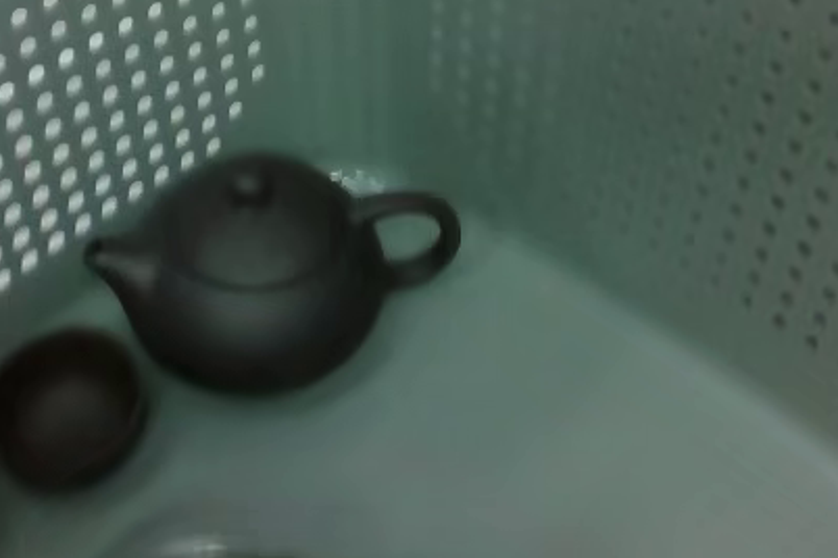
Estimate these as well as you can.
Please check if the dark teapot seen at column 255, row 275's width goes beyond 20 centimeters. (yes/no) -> No
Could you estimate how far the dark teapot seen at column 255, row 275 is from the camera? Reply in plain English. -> The dark teapot seen at column 255, row 275 appears at a camera distance of 39.1 centimeters.
